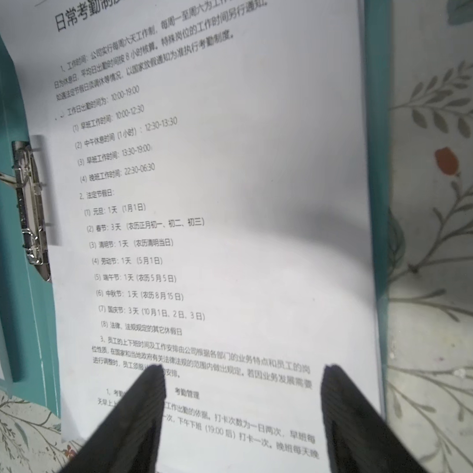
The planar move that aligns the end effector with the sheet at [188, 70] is 0.026 meters to the left and 0.082 meters up.
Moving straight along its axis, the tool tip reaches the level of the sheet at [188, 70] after 0.095 meters.
